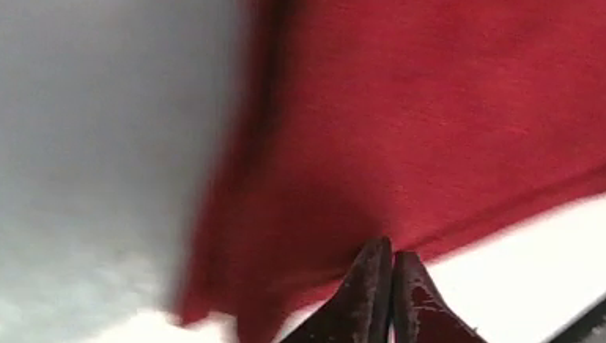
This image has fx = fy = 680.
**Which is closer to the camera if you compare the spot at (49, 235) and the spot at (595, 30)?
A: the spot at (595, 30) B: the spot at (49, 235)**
B: the spot at (49, 235)

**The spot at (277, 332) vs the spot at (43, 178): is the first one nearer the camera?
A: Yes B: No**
B: No

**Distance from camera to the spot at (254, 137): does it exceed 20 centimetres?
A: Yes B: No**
B: No

